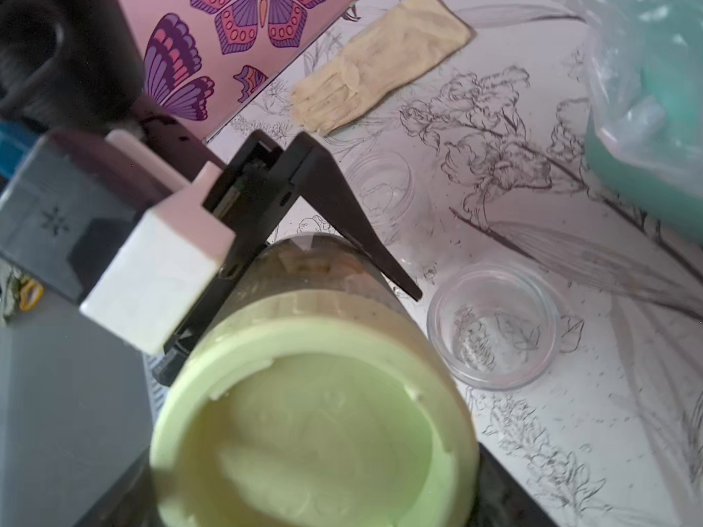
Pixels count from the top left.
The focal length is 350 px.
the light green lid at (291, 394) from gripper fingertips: 3.2 centimetres.
